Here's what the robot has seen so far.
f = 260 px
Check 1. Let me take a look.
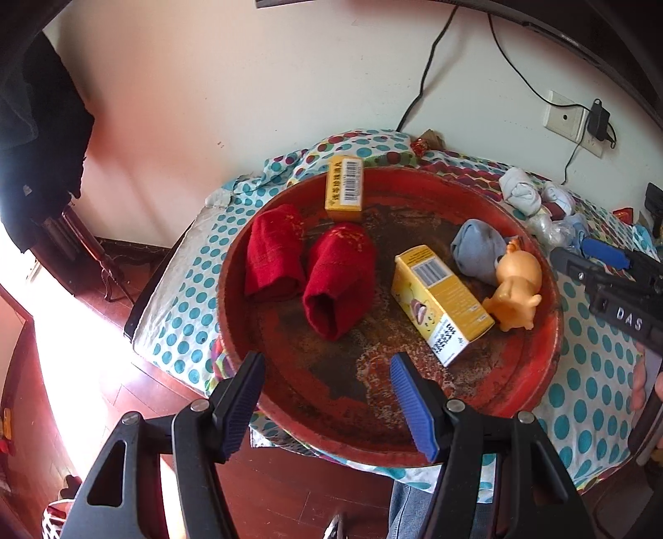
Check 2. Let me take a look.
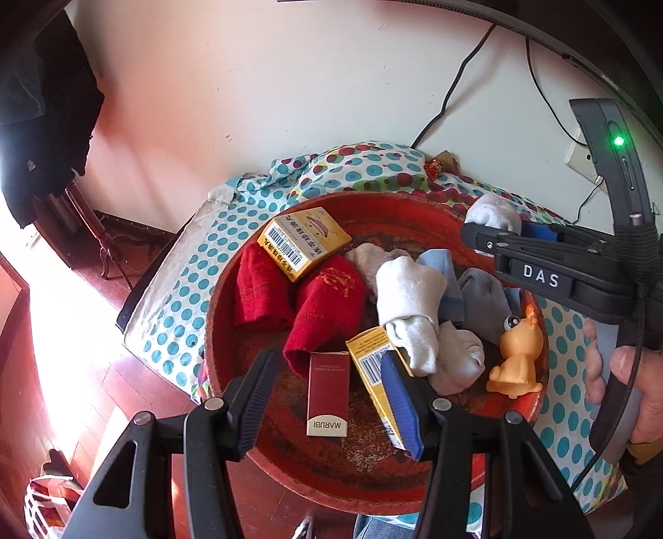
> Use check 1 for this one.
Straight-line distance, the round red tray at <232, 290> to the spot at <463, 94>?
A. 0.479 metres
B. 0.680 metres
A. 0.479 metres
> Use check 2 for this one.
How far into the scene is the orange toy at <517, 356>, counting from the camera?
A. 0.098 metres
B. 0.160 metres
B. 0.160 metres
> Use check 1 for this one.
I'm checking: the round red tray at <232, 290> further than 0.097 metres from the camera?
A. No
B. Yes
B. Yes
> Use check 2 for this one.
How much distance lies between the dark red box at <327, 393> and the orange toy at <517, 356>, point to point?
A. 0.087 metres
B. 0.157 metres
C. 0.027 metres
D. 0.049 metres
B. 0.157 metres
